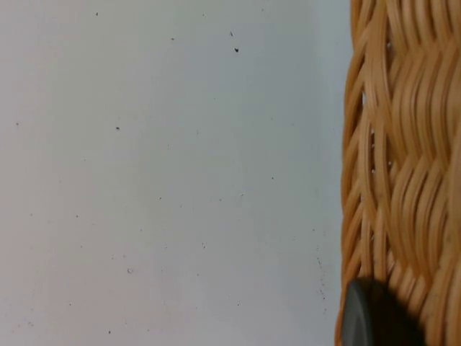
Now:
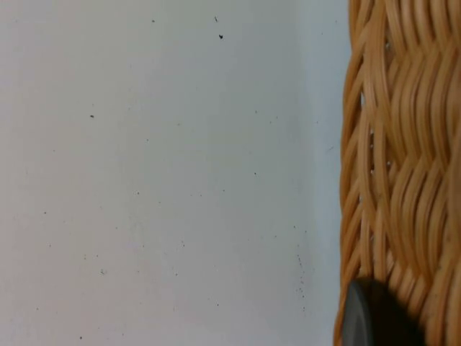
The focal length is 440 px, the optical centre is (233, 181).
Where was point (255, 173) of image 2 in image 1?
[273, 177]
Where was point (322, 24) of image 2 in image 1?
[337, 32]
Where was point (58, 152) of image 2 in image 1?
[86, 161]
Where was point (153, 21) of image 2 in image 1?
[171, 37]
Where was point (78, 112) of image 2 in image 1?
[104, 123]
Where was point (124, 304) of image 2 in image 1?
[148, 302]
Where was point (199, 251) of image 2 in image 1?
[219, 252]
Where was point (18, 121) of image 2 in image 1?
[50, 133]
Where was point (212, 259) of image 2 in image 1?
[232, 261]
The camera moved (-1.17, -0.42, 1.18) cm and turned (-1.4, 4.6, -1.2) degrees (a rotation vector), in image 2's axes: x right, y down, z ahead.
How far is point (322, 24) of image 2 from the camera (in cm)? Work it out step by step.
Match in image 1: (337, 32)
Lens distortion: small
With the camera's turn undone = (337, 32) rotated by (1.4, -4.6, 1.2) degrees = (304, 24)
Shift in x = 304 - 322 = -18 px
Pixels from centre = 304 - 233 = 71 px
Depth = (focal length · move right - pixels from centre · move ahead) / shift = (440 · (-1.17) - 71 · 1.18) / (-18) = (-514.8 - 83.78) / (-18) = -598.58 / (-18) = 33.3 cm
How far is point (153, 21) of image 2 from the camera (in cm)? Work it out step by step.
Match in image 1: (171, 37)
Lens distortion: small
With the camera's turn undone = (171, 37) rotated by (1.4, -4.6, 1.2) degrees = (137, 21)
Shift in x = 137 - 153 = -16 px
Pixels from centre = 137 - 233 = -96 px
Depth = (focal length · move right - pixels from centre · move ahead) / shift = (440 · (-1.17) - (-96) · 1.18) / (-16) = (-514.8 - (-113.28)) / (-16) = -401.52 / (-16) = 25.1 cm
